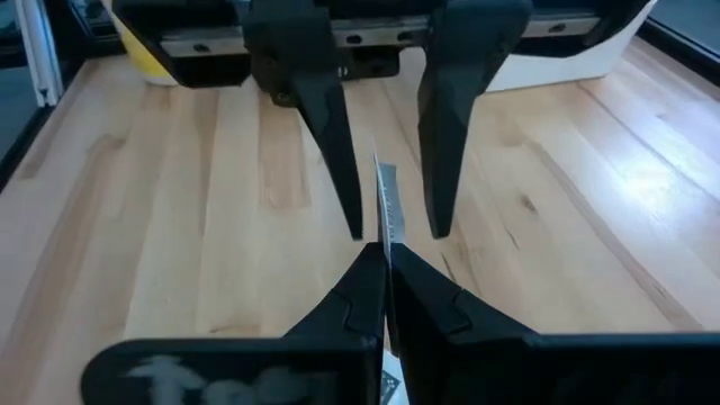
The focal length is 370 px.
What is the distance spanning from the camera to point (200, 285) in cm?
25.8

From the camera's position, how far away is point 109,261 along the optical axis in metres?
0.273

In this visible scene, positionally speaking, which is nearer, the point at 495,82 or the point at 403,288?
the point at 403,288

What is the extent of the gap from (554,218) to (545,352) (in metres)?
0.283

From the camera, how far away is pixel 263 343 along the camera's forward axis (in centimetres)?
3.5

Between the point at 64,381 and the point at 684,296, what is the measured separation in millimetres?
393

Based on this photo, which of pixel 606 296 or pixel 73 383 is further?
pixel 606 296

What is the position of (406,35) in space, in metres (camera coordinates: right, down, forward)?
(0.019, -0.065, 0.143)

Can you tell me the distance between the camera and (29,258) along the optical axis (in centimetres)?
27.8

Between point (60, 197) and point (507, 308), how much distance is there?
14.84 inches

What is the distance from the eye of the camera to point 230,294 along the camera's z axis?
0.829ft

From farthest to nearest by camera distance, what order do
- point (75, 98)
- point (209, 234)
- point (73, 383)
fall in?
point (75, 98) > point (209, 234) > point (73, 383)

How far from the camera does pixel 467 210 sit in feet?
0.962

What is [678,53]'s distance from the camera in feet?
1.392

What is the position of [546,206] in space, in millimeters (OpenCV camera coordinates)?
(150, 4, 292)

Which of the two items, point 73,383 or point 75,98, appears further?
point 75,98

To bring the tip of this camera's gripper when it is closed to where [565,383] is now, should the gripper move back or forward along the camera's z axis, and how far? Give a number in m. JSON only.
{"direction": "back", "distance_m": 0.072}

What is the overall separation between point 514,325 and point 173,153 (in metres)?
0.364

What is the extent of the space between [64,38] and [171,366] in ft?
2.029

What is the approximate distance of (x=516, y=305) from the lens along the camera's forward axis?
0.239 m

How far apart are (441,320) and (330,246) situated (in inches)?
8.48

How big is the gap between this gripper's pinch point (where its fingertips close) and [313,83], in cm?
6.6

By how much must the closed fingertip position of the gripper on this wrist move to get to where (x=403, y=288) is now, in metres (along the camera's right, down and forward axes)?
(0.000, 0.001, -0.026)

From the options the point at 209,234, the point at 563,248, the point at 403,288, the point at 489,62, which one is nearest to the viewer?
the point at 403,288

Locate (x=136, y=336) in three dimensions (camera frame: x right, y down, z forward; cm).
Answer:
(-14.3, 8.7, 23.4)

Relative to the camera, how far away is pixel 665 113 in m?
0.364

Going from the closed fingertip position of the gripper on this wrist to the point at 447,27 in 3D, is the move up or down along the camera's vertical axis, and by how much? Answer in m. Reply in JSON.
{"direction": "up", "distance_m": 0.075}
